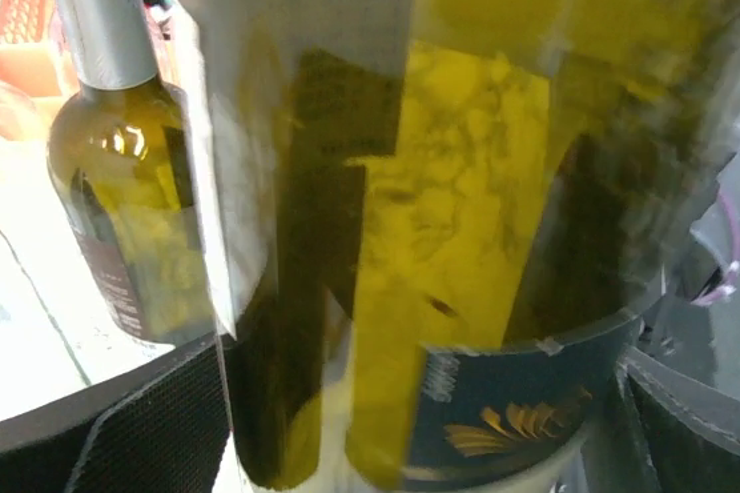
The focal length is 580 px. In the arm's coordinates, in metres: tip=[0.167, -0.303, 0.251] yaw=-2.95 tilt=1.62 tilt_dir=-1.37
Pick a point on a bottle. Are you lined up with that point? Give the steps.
Bottle: at (113, 148)
Going straight down, the gripper lands: below the picture
Offset right in the picture ≈ -0.116 m
Offset up in the picture ≈ 0.102 m
Picture right, in the arm's axes = (cos(yaw), sin(yaw)) = (cos(-2.95), sin(-2.95)) = (-0.982, -0.190)
Picture up, in the arm's axes = (-sin(yaw), cos(yaw)) = (0.190, -0.982)
Move = offset right × picture right + offset up × picture up = -0.116 × (-0.982, -0.190) + 0.102 × (0.190, -0.982) = (0.133, -0.078) m
Target = tip + move = (0.167, -0.303) + (0.133, -0.078) = (0.300, -0.381) m
Distance to move = √(0.133² + (-0.078)²) = 0.154 m
Lined up (within 0.02 m)? 0.154 ≥ 0.02, so no
